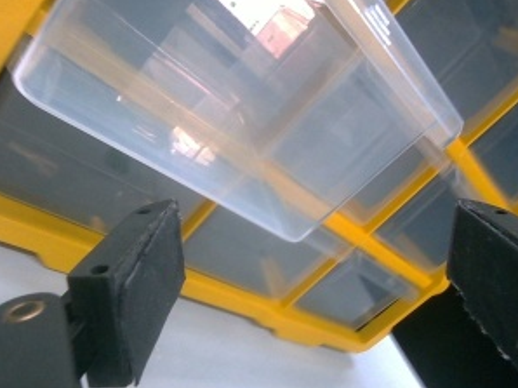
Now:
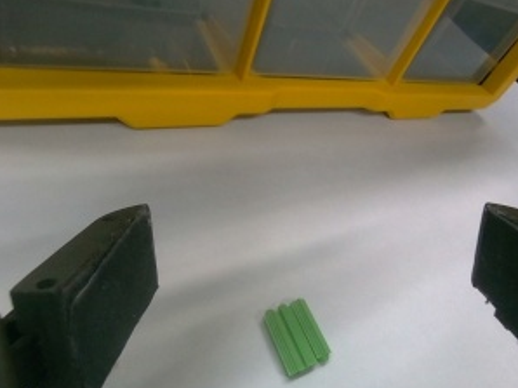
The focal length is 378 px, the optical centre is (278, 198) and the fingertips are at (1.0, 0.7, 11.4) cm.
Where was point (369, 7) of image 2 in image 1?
[283, 243]
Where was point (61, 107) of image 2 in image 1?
out of view
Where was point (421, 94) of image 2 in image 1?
[305, 324]
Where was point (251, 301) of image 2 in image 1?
out of view
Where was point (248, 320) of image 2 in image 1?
out of view
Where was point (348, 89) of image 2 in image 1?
[244, 299]
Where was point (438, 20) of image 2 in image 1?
[333, 269]
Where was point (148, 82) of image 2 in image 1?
[79, 236]
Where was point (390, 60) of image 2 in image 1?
[288, 286]
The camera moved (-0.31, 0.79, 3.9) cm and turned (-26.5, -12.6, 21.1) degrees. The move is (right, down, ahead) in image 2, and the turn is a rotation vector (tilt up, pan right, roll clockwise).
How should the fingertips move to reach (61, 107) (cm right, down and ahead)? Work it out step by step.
In image 1: out of view, so can't triangulate
Estimated depth: about 16.7 cm
Right of the camera = (x - centre x) * depth / focal length = (61 - 278) * 16.7 / 378 = -9.6 cm
Down from the camera = (y - centre y) * depth / focal length = (107 - 198) * 16.7 / 378 = -4.0 cm
From the fingertips = (right, down, depth) - fingertips = (-9.6, -4.0, 16.7) - (1.0, 0.7, 11.4) = (-10.6, -4.7, 5.3) cm
Between the fingers? no
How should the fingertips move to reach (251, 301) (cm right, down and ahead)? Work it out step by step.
In image 1: out of view, so can't triangulate
Estimated depth: about 15.3 cm
Right of the camera = (x - centre x) * depth / focal length = (251 - 278) * 15.3 / 378 = -1.1 cm
Down from the camera = (y - centre y) * depth / focal length = (301 - 198) * 15.3 / 378 = 4.2 cm
From the fingertips = (right, down, depth) - fingertips = (-1.1, 4.2, 15.3) - (1.0, 0.7, 11.4) = (-2.1, 3.5, 3.9) cm
Between the fingers? no
